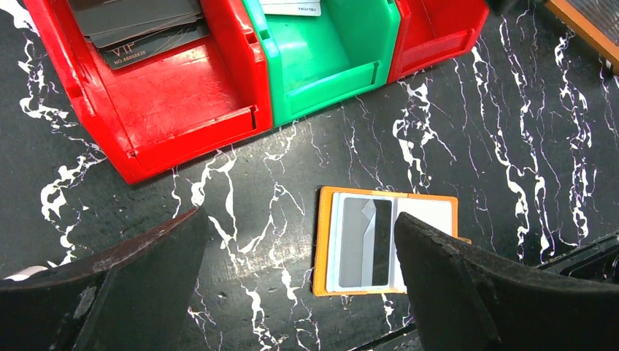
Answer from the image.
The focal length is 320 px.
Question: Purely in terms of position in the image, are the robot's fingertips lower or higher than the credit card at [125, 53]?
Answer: lower

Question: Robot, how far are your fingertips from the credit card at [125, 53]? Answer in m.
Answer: 0.209

